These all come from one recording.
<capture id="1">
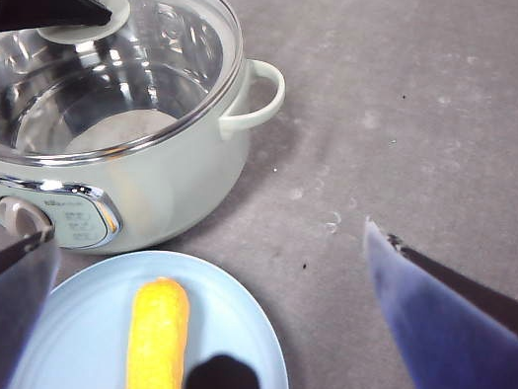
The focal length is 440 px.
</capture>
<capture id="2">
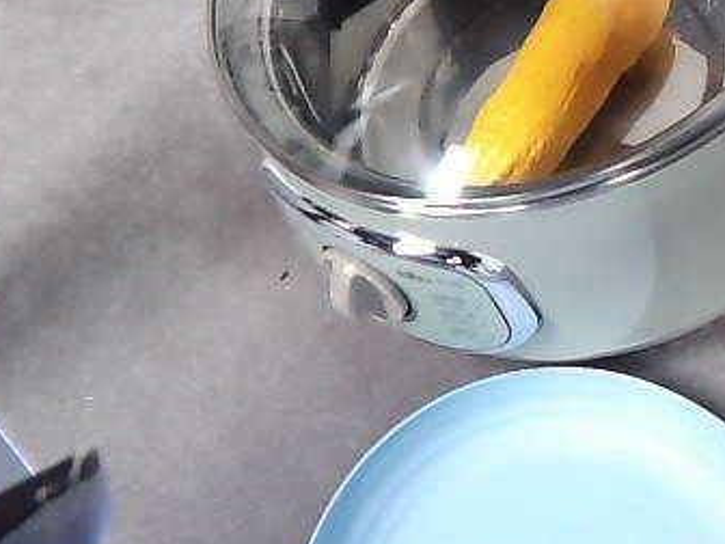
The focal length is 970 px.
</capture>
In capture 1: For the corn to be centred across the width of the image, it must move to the right.
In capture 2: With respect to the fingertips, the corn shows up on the right side of the frame.
